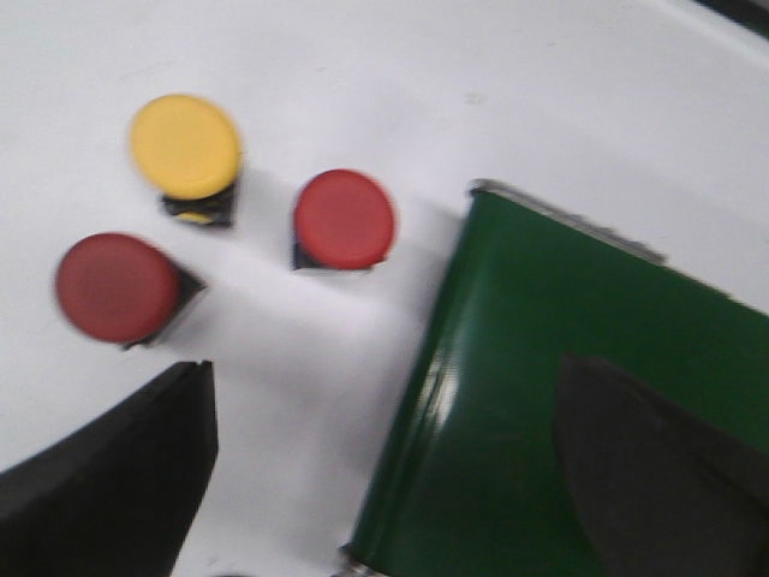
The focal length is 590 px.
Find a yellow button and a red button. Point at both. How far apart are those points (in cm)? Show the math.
Yellow button: at (185, 143), depth ≈ 21.0 cm
Red button: at (115, 283), depth ≈ 20.0 cm
Offset in the image plane ≈ 5.3 cm
Depth offset = 21.0 - 20.0 = 1.0 cm
Total distance = √(offset in the image plane² + depth offset²) = √(5.3² + 1.0²) = 5.4 cm
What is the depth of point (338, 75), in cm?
30.3
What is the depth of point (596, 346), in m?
0.232
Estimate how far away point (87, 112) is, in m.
0.279
